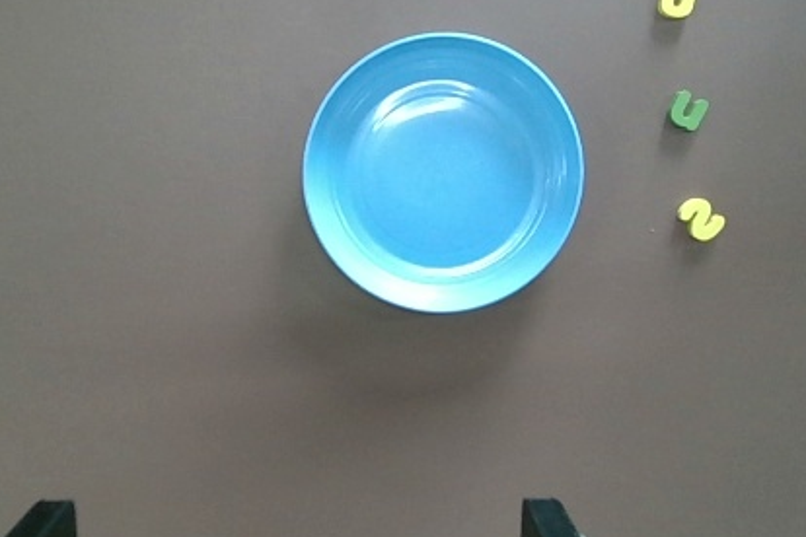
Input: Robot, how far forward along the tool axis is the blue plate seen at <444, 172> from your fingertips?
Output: 393 mm.
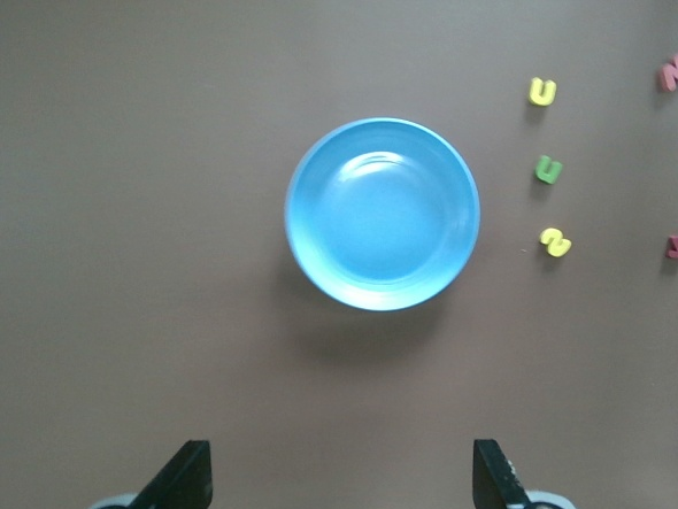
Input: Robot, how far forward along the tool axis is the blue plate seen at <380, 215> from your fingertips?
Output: 322 mm.
